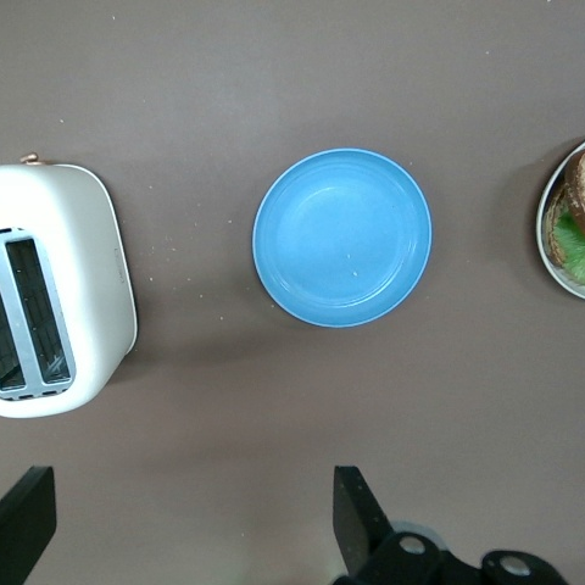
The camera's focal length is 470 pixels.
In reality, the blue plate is 19.7 cm wide.
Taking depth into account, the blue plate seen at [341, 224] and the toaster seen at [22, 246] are 33.7 cm apart.
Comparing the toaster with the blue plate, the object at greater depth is the blue plate.
